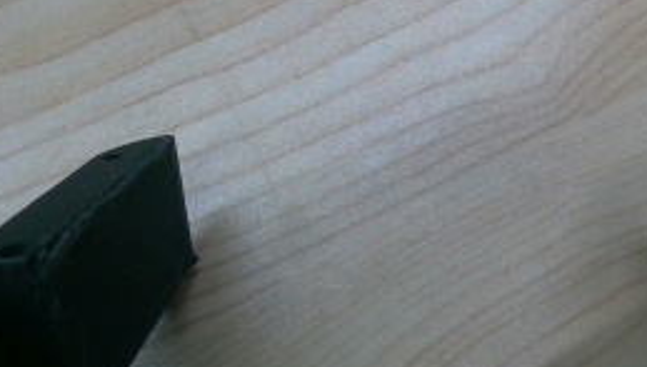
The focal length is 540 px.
Checking: how far is the spot at [405, 315] from my camera right now? 9.9 cm
Does the spot at [46, 243] sit beyond the 3 cm mark from the camera? Yes or no? yes
So is the spot at [403, 340] further from the camera than 5 cm, would you say? Yes or no? yes
Taking depth into account, what's the distance between the spot at [46, 243] and the spot at [403, 340]? 6.0 cm
Tell me the distance between the spot at [293, 290] and the spot at [383, 31]. 6.1 cm
I want to know how far the spot at [405, 353] is from the camera. 9.6 cm
